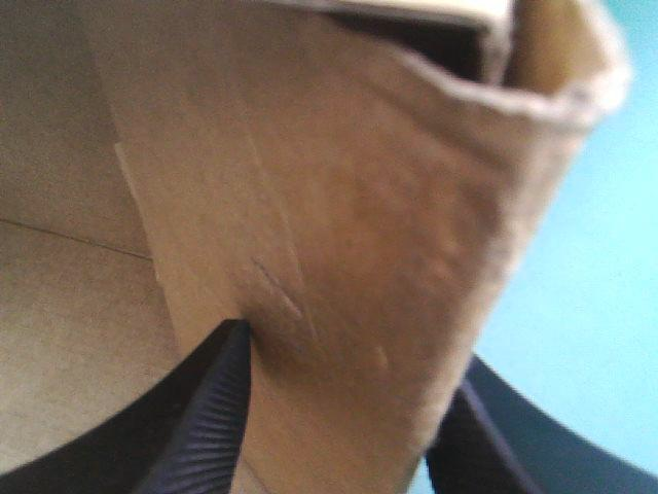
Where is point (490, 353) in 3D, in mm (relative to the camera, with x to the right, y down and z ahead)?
(72, 57, 224)

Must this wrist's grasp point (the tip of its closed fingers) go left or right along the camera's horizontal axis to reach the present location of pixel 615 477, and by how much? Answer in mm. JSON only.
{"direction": "right", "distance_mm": 34}

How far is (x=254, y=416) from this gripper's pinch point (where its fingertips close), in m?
0.047

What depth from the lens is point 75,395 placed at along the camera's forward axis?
219mm

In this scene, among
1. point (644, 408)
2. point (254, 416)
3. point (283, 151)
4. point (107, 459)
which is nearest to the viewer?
point (107, 459)

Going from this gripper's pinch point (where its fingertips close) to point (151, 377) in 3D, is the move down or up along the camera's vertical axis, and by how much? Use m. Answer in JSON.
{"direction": "down", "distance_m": 0.035}

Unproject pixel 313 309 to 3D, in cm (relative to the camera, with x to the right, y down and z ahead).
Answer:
(-0.3, 1.7, 9.9)

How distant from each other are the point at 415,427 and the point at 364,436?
1.7 cm

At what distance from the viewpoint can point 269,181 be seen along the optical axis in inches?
3.72

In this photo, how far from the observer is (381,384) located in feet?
0.302

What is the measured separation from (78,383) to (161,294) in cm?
5.0

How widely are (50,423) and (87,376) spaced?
22 mm

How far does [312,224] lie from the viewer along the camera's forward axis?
0.292ft

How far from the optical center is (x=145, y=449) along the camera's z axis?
68 mm

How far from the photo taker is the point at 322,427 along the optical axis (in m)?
0.121

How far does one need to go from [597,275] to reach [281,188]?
202 millimetres

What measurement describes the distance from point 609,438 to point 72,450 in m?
0.211

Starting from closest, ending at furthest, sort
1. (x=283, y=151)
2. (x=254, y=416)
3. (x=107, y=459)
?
1. (x=107, y=459)
2. (x=283, y=151)
3. (x=254, y=416)

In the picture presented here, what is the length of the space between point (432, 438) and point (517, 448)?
0.029 m

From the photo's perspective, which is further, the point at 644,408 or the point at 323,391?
the point at 644,408

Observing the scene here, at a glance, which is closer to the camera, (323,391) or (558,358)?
(323,391)

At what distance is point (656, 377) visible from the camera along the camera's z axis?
219mm

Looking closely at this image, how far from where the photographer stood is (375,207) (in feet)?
0.252

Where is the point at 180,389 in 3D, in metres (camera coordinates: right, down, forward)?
(-0.025, 0.028, 0.086)

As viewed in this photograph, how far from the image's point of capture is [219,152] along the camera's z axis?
0.347 ft

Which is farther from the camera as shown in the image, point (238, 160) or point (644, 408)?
point (644, 408)

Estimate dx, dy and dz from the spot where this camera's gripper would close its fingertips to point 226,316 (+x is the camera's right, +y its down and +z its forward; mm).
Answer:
(-29, -7, 16)
